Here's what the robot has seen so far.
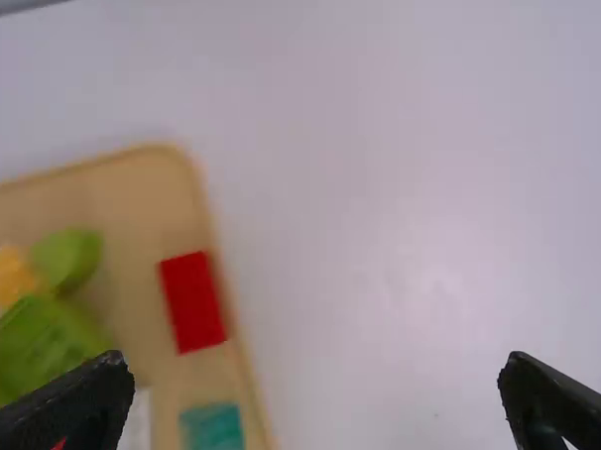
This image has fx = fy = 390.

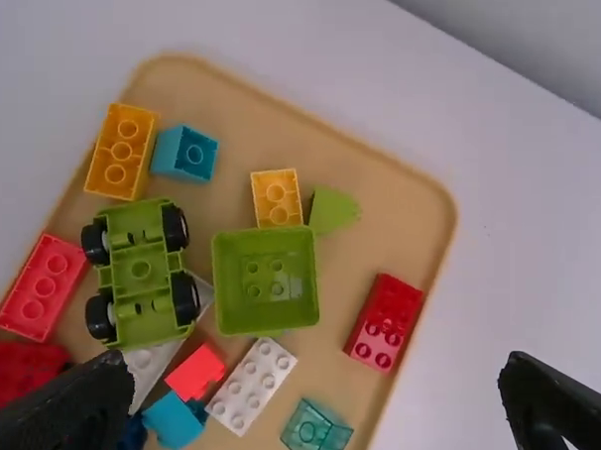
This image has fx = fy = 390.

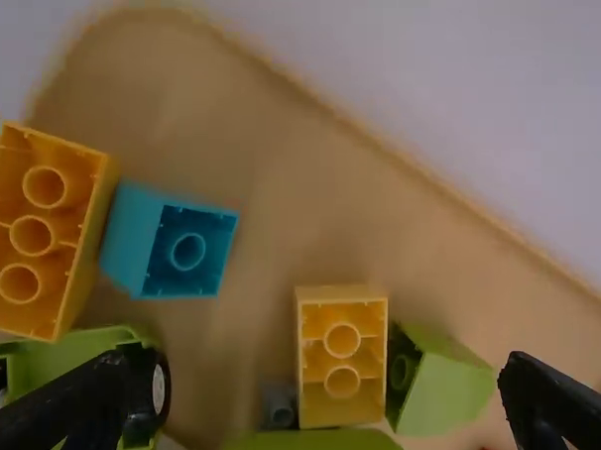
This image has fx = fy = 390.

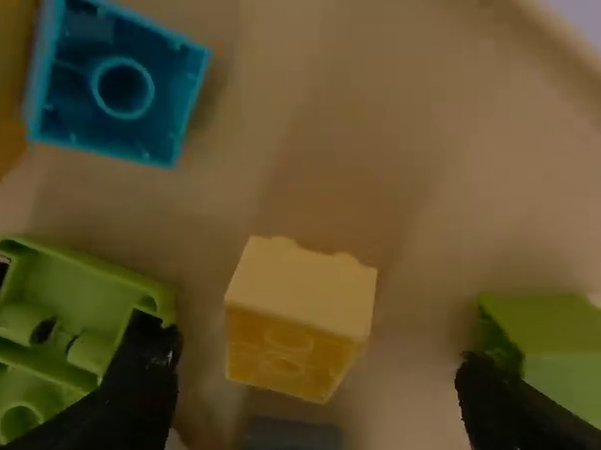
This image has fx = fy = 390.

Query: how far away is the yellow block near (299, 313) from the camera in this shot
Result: 8.7 centimetres
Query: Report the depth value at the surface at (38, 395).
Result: 10.9 centimetres
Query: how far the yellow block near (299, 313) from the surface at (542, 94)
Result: 8.5 centimetres
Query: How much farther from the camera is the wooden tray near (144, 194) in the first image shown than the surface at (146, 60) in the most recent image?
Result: 19.2 centimetres
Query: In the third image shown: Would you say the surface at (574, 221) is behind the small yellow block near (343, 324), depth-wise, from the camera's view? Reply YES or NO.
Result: YES
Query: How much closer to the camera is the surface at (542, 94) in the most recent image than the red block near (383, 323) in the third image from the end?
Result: 17.2 centimetres
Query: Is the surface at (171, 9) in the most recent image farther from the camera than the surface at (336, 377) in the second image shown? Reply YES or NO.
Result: NO
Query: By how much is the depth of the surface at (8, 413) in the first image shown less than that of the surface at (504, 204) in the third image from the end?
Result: 25.7 centimetres
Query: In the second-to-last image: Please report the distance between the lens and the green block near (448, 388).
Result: 13.4 centimetres
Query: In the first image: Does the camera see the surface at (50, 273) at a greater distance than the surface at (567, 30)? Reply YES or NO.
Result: NO
